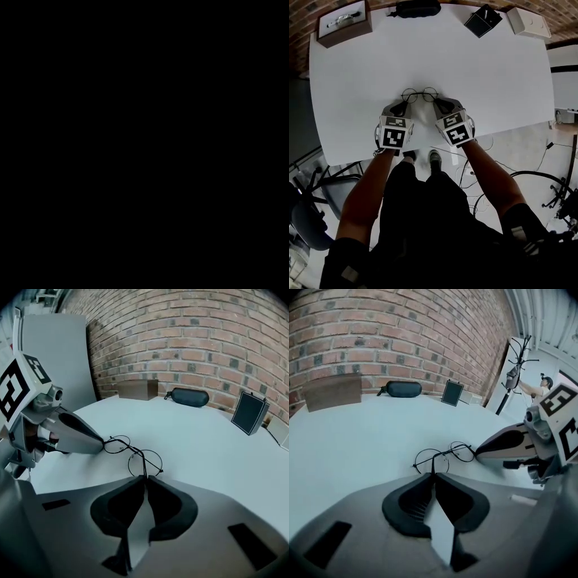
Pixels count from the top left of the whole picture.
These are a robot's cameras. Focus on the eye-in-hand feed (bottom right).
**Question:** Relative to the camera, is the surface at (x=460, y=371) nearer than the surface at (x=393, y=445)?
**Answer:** No

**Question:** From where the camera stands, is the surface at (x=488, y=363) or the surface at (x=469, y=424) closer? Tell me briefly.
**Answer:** The surface at (x=469, y=424), it seems.

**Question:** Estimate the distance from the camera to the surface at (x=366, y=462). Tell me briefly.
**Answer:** Maybe 104 mm.

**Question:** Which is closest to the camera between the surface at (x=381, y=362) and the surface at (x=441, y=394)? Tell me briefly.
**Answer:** The surface at (x=381, y=362), I think.

